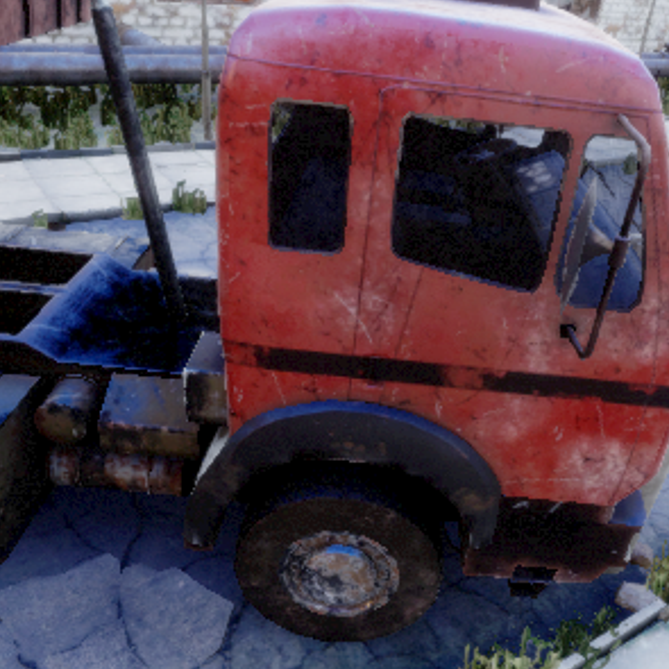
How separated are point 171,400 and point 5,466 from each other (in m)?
0.98

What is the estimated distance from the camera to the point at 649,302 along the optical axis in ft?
10.6

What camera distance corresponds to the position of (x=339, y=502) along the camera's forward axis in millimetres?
4075

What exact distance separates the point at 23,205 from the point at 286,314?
29.8 feet

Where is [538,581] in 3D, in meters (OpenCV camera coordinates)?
(1.21, 1.46, 4.11)

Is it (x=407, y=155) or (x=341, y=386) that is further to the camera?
(x=407, y=155)

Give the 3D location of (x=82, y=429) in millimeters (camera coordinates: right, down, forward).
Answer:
(-1488, 584, 4462)

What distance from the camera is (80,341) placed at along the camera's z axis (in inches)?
190

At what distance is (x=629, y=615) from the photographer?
5002 millimetres

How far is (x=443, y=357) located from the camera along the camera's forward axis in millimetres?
3470

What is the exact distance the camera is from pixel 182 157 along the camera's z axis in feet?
45.3

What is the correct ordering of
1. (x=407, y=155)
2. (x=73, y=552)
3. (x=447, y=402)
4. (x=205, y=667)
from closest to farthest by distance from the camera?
(x=447, y=402)
(x=205, y=667)
(x=73, y=552)
(x=407, y=155)

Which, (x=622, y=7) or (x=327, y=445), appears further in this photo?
(x=622, y=7)

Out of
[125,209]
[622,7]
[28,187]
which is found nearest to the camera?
[125,209]

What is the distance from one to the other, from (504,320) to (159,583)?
3158mm

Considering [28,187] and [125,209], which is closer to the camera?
[125,209]

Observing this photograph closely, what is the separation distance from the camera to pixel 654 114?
2.89m

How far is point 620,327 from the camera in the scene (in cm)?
330

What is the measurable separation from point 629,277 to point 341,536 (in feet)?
7.15

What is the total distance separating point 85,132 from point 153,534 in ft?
35.8

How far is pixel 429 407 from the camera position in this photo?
361 cm

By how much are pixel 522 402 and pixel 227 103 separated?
1.94 m

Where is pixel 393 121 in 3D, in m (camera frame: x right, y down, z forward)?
(0.25, -0.86, 2.99)
